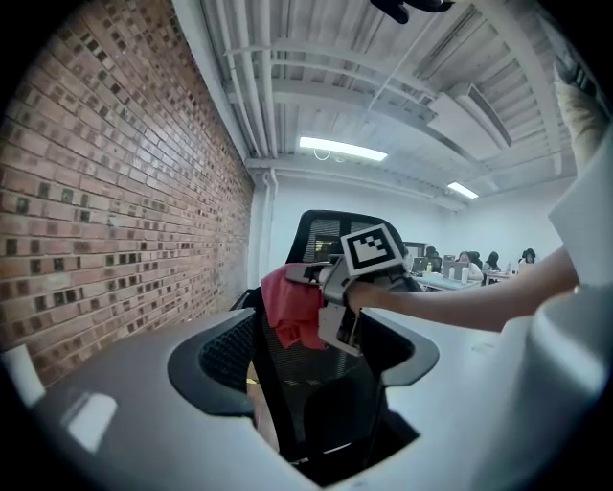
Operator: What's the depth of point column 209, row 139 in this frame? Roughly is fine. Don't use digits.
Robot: Three feet.
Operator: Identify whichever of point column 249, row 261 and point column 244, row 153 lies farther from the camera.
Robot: Point column 249, row 261.
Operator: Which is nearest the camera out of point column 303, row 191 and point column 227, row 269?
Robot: Point column 227, row 269.
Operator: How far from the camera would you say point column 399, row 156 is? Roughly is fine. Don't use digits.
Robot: Eight feet.
